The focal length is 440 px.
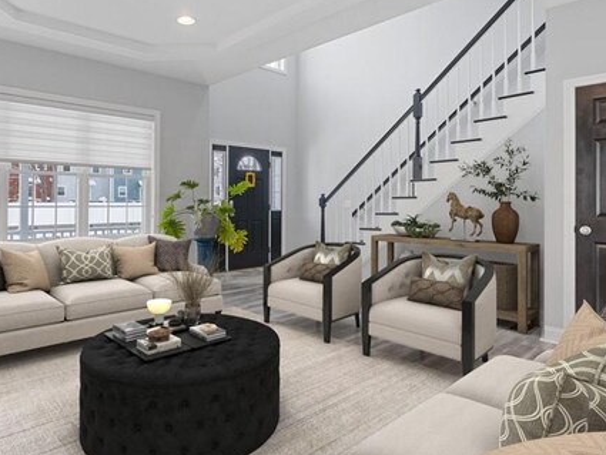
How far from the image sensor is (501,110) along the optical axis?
15.8 ft

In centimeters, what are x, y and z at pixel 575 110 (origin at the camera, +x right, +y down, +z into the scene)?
(214, -94, 379)

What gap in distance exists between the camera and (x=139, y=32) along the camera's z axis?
424 cm

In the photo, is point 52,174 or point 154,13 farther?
point 52,174

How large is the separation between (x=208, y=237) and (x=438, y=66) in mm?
4037

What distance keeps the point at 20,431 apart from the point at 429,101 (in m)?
5.88

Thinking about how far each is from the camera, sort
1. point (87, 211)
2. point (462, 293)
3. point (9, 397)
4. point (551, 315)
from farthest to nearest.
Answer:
point (87, 211) > point (551, 315) > point (462, 293) > point (9, 397)

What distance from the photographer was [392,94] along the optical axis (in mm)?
6882

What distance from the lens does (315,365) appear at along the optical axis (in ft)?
10.7

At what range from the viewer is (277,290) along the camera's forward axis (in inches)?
165

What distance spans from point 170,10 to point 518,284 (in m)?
4.08

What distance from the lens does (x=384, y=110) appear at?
6.97 meters

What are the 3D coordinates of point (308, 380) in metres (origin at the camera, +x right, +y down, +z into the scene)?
(0.02, 1.03, 3.02)

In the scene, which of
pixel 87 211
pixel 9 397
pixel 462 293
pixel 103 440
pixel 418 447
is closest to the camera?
pixel 418 447

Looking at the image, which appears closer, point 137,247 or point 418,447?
point 418,447

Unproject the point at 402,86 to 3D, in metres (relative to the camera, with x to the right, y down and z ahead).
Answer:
(1.46, -2.13, 6.77)

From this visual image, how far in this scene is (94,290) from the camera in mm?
3471

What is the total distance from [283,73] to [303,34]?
366 cm

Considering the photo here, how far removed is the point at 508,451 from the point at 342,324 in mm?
3397

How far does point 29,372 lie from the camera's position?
113 inches

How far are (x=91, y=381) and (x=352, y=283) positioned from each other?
8.22ft

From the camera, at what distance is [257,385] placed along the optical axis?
86.0 inches

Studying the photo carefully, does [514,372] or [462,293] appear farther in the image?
[462,293]
